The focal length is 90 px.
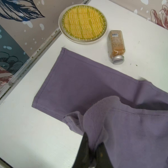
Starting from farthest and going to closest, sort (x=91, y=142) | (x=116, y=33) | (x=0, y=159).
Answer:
1. (x=116, y=33)
2. (x=0, y=159)
3. (x=91, y=142)

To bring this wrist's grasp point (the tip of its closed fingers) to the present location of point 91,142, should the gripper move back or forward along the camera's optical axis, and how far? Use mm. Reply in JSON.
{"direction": "back", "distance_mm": 20}

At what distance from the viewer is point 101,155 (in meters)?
0.06

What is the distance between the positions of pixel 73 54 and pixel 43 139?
27.4 centimetres

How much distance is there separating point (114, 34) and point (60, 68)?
227mm

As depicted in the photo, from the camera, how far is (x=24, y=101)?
1.013 ft

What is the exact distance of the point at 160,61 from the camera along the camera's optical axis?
1.187 ft

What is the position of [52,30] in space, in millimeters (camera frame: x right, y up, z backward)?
(-142, 233, -442)

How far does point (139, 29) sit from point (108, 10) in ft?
0.56

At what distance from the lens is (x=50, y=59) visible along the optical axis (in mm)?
355

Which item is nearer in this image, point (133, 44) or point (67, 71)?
point (67, 71)

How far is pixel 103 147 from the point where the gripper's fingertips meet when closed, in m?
0.03

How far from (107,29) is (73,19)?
5.97 inches

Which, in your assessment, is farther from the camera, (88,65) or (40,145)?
(88,65)

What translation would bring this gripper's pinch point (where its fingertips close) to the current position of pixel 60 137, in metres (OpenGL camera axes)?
(-0.072, -0.094, -0.183)

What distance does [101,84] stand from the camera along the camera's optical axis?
12.88 inches

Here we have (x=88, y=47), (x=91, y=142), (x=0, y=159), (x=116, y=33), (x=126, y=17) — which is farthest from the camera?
(x=126, y=17)

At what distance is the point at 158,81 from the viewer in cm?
33.5

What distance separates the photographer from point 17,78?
0.39m

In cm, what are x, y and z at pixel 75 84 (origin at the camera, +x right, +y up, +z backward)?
(-2.8, -0.1, -32.6)

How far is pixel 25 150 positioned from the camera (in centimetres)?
27.0

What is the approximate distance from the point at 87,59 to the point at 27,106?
246 millimetres

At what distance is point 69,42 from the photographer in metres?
0.38

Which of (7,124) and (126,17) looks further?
(126,17)

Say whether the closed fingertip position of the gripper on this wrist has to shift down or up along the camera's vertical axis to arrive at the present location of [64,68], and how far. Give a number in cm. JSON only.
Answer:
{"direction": "up", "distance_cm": 10.1}

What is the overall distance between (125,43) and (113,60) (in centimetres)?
13.0

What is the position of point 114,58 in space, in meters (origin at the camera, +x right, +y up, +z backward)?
(0.107, 0.082, -0.317)
